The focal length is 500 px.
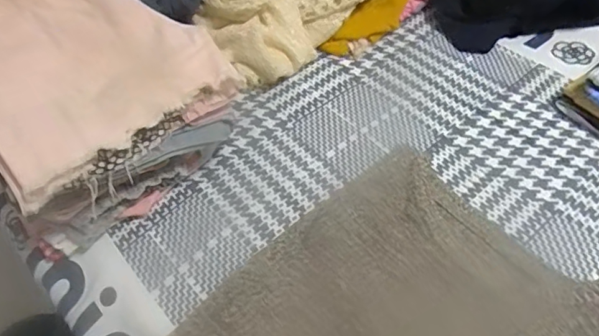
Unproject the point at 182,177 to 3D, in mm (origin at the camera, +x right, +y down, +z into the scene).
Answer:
(-151, 13, 630)

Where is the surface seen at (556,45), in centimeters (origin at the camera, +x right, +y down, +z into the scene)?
(39.8, -19.1, 79.1)

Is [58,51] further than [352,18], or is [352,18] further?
[352,18]

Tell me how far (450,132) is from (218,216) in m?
0.332

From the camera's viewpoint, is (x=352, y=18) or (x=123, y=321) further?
(x=352, y=18)

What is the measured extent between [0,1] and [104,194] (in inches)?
11.48

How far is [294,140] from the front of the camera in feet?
2.195

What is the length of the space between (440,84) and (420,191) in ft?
0.685

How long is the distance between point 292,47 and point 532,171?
1.177 ft

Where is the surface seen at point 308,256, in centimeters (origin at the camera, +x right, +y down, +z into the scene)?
(0.9, 9.4, 53.7)

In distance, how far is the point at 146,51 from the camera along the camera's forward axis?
1.949 ft

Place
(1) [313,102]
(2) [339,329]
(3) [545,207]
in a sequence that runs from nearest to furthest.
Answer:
1. (2) [339,329]
2. (3) [545,207]
3. (1) [313,102]

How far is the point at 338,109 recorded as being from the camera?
70.4 cm

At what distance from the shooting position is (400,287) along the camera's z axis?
1.685ft

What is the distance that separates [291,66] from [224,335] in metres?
0.385

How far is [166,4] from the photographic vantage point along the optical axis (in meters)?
0.707

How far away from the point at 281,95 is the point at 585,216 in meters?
0.412

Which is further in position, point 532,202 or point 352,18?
point 352,18

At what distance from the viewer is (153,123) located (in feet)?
1.746

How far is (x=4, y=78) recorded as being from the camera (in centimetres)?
56.4

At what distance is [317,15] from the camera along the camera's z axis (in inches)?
29.31

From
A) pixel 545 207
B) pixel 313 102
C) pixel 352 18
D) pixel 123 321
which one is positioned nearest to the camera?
pixel 123 321

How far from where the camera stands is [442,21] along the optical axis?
830 millimetres
